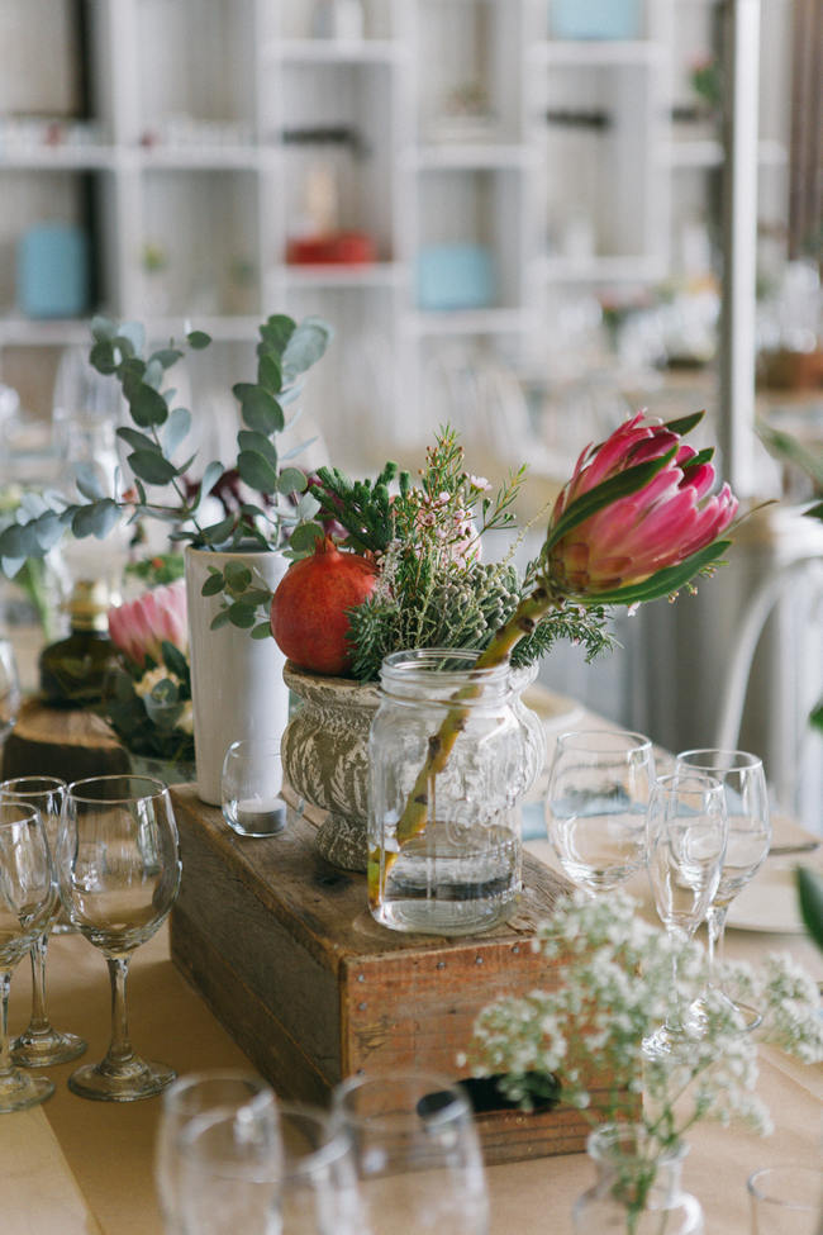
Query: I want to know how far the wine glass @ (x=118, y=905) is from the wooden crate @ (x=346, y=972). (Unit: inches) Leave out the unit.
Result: 7.5
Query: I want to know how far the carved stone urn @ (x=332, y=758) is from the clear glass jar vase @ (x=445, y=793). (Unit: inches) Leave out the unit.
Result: 4.5
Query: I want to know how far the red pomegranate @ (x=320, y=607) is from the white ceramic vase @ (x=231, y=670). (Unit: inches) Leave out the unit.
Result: 8.5
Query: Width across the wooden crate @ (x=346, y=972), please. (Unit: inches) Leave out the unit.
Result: 11.4
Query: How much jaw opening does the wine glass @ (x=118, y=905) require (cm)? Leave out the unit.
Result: 6.8
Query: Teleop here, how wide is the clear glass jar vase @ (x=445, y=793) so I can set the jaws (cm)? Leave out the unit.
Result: 9.0
